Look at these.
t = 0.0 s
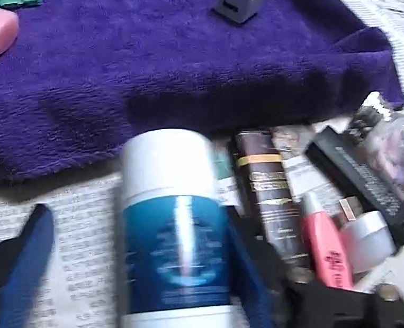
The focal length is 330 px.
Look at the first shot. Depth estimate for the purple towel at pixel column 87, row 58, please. The purple towel at pixel column 87, row 58 sits about 16.3 cm away.
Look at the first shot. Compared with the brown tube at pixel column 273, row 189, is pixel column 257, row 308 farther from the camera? No.
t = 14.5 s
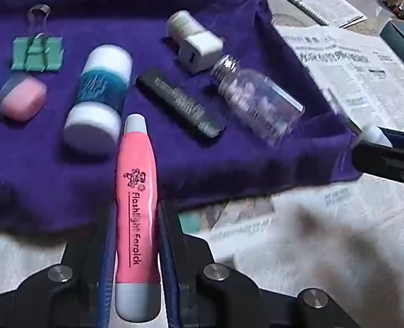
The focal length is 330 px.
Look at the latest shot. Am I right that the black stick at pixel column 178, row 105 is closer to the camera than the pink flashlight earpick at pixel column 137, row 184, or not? No.
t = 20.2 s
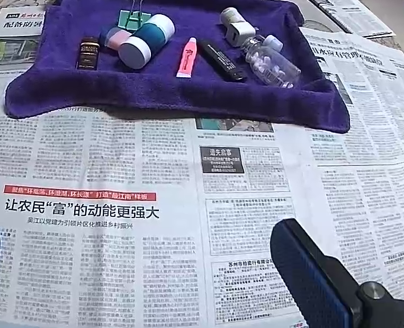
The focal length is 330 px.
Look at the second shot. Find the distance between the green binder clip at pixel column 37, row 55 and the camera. About 22.8 cm.
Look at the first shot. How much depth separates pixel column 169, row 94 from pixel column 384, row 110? Pixel column 384, row 110 is 3.8 cm farther back.
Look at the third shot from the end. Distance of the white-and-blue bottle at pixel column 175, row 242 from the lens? Looks like 9.2 cm.
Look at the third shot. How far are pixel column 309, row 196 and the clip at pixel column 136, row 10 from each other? I'd say 33.7 cm.
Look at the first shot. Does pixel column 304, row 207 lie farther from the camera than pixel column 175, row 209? Yes.
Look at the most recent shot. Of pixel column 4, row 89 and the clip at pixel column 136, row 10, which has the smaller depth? Pixel column 4, row 89, by the look of it.
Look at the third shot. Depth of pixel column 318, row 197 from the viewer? Around 32.1 cm.
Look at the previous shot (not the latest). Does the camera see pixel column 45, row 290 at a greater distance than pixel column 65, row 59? No.
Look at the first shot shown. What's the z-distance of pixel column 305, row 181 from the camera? Approximately 15.8 cm.
